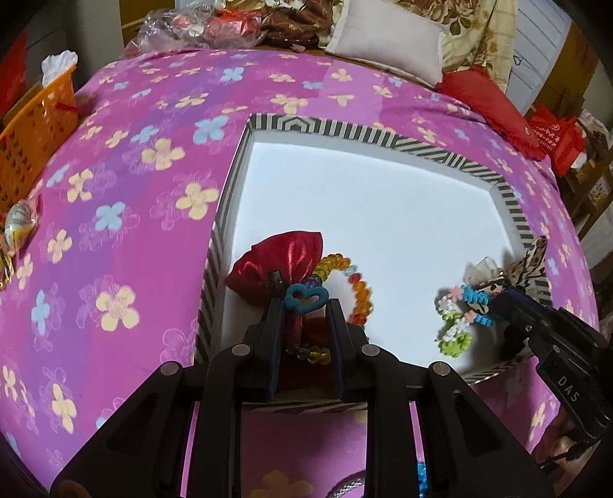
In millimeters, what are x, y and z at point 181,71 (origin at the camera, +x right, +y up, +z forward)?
(-242, 356, 320)

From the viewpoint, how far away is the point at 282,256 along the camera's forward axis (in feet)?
0.473

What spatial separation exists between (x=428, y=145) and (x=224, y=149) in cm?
21.3

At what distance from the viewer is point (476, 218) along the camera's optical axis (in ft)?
0.725

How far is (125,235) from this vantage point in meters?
0.157

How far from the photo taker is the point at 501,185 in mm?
228

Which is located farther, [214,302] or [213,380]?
[214,302]

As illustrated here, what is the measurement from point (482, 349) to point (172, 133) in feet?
1.245

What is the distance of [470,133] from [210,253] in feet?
1.692

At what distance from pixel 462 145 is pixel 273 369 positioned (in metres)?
0.435

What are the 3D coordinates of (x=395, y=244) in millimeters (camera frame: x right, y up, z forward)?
(76, 5, 184)

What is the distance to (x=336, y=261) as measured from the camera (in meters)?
0.166

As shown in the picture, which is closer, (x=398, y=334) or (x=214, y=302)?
(x=214, y=302)

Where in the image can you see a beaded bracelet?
(358, 293)

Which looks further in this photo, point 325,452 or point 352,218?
point 352,218

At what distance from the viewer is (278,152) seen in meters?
0.214

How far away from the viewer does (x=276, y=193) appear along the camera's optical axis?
0.191 m

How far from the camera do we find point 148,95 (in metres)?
0.266

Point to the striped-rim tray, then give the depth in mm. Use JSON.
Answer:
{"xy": [436, 157], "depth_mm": 221}
